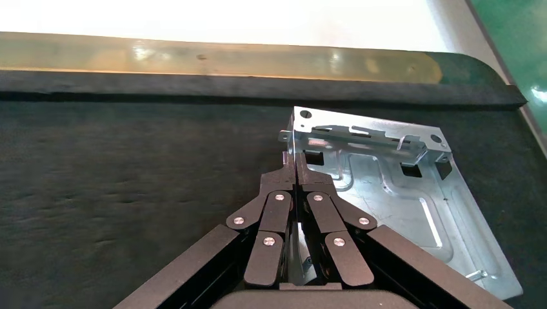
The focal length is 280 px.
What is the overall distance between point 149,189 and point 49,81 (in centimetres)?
11.8

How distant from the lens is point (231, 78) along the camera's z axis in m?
0.23

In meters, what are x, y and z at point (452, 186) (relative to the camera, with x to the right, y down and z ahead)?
(0.114, 0.019, 0.181)

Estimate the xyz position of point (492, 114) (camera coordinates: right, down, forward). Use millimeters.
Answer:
(200, -39, 257)

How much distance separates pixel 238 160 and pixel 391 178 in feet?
0.35

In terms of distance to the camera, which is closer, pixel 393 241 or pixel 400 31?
pixel 393 241

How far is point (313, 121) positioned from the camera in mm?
175

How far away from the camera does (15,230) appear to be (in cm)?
16.5

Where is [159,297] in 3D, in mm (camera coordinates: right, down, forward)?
(-29, 35, 69)

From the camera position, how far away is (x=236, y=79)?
0.748ft

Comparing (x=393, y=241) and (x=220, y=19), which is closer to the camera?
(x=393, y=241)

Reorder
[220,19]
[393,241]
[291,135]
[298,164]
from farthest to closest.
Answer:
[220,19], [291,135], [298,164], [393,241]

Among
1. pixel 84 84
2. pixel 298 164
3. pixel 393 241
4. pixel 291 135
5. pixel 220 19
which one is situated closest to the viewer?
pixel 393 241

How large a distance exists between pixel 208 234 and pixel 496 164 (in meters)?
0.25

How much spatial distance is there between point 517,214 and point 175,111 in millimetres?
275

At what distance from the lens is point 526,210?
21.6cm

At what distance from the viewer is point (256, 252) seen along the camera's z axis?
0.08 meters

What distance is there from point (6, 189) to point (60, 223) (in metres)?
0.04

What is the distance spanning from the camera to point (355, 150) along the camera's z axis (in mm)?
188

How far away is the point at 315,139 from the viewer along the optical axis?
0.18 metres

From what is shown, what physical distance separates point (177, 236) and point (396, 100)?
202 millimetres

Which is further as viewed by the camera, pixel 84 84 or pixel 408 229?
pixel 84 84

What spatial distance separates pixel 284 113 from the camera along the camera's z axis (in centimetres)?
23.0
